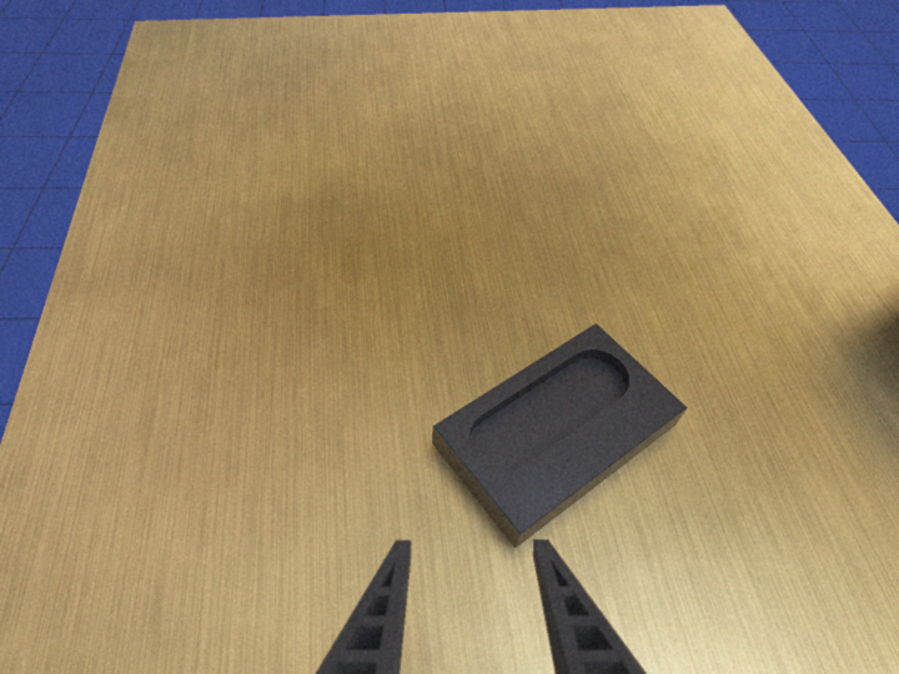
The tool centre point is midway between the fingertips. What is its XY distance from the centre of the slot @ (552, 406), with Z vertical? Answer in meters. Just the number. 0.075
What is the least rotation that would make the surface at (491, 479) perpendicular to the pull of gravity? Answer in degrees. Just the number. 0
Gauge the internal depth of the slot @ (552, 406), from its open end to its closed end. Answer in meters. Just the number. 0.006
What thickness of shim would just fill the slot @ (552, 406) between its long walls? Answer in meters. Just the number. 0.024
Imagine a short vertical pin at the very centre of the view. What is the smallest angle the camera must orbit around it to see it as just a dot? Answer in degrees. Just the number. 37
